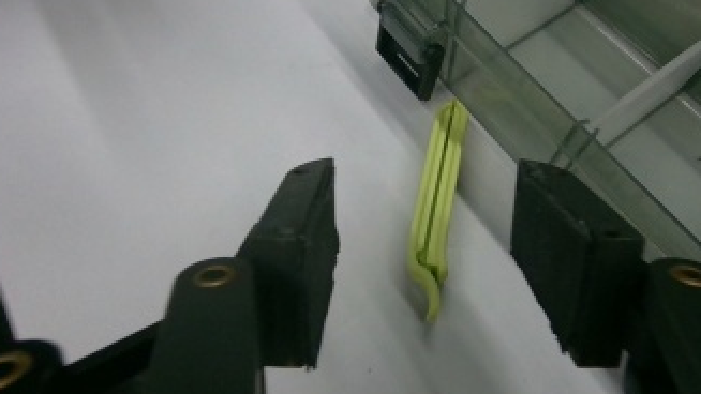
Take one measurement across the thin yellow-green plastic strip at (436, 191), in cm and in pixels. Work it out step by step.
Real size ≈ 5.7 cm
Edge pixels: (423, 291), (449, 102)
Size in pixels = √((449 − 423)² + (291 − 102)²) = 191 px
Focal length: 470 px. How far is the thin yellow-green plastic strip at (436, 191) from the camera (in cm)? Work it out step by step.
Depth = focal length × real size / size in pixels = 470 × 5.7 / 191 = 14.0 cm
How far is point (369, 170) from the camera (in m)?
0.150
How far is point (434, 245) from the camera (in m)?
0.128
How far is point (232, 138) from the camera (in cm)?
15.7
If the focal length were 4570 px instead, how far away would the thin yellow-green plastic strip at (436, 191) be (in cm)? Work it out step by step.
Depth = focal length × real size / size in pixels = 4570 × 5.7 / 191 = 136.4 cm
